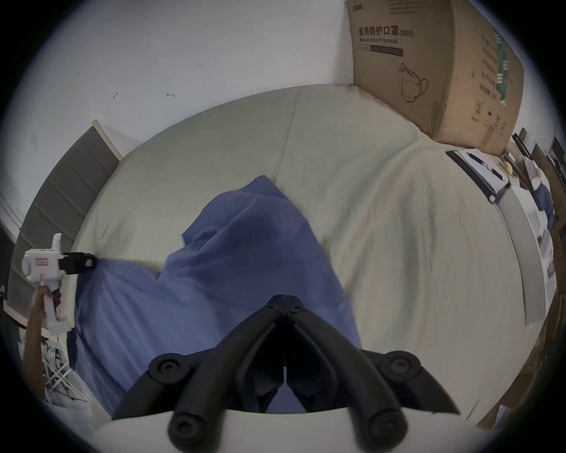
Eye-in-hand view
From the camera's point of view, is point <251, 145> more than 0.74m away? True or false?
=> False
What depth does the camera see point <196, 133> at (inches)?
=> Around 18in
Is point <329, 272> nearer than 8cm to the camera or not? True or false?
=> False
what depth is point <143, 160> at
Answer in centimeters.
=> Around 49cm
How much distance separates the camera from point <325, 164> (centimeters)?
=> Around 25cm
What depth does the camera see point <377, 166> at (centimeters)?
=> Around 23cm
